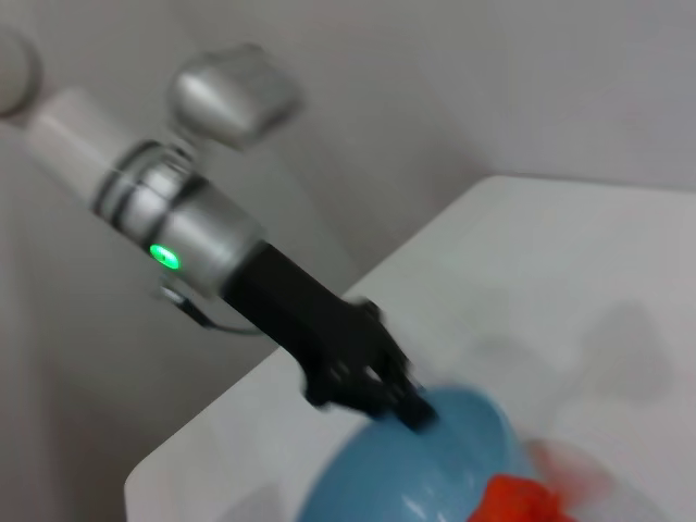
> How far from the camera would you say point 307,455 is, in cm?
Approximately 56.6 cm.
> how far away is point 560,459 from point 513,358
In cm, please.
That's roughly 11.3 cm.
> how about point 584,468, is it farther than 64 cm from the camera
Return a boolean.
false
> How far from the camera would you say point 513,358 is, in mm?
Somewhere near 507 mm.
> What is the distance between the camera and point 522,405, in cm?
Roughly 46.0 cm.
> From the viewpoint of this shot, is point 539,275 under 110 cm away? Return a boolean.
true
